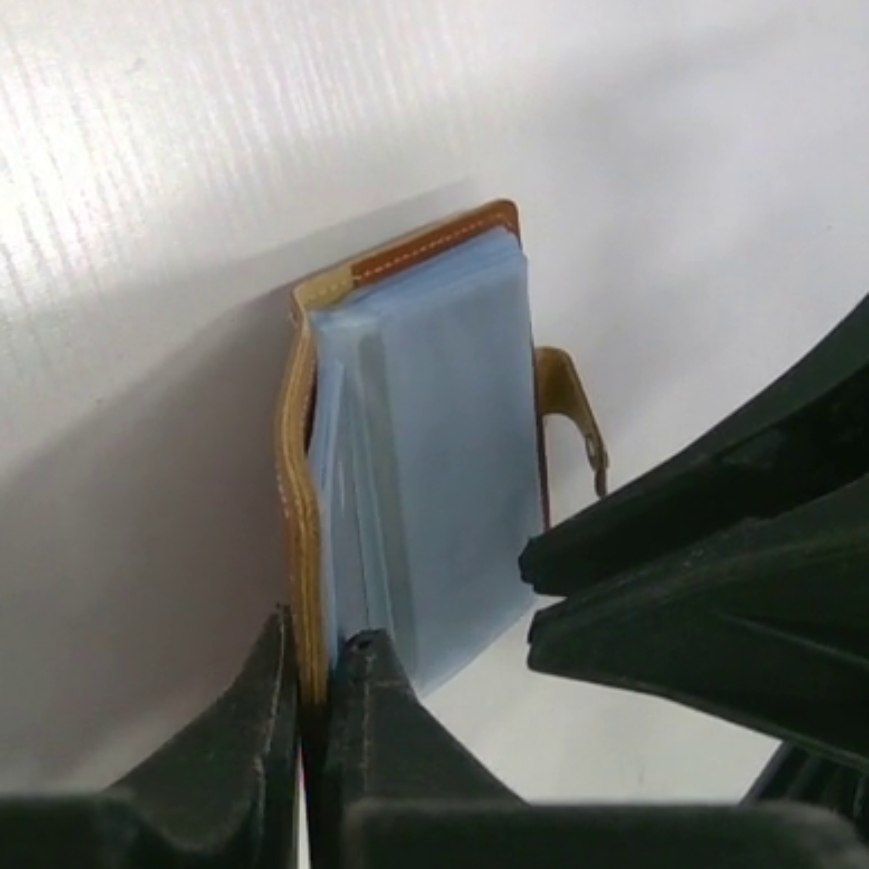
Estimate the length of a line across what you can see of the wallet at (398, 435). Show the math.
Physical span ≈ 9.5 cm
Edges: (335, 268), (479, 650)
Apparent span = √((479 - 335)² + (650 - 268)²) = 408 px
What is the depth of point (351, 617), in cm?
17.6
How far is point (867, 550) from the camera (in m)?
0.153
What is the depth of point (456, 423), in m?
0.194
